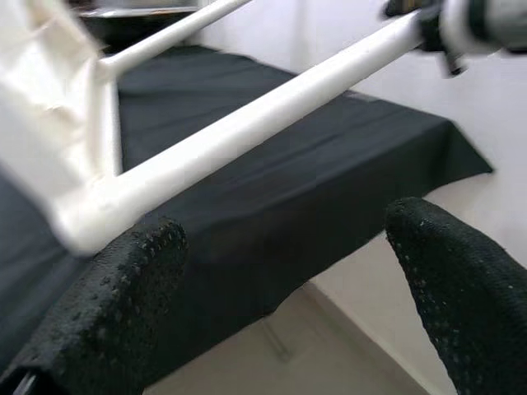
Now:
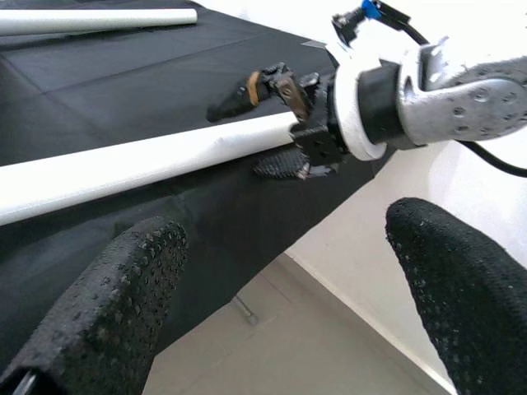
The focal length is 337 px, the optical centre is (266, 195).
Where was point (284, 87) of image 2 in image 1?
moved
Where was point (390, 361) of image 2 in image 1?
out of view
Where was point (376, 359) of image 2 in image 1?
out of view
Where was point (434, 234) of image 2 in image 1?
on the gripper
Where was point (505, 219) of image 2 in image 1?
out of view
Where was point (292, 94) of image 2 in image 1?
moved
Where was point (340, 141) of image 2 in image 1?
moved
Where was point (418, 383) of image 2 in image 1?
out of view
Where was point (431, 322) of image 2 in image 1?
on the gripper
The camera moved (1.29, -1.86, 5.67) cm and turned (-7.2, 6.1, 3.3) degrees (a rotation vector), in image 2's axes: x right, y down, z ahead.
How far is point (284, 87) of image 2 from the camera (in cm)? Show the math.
Same point in image 1: it moved, so can't triangulate
Depth ≈ 20.4 cm
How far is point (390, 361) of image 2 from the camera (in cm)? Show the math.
Same point in image 1: out of view, so can't triangulate
Depth ≈ 85.4 cm
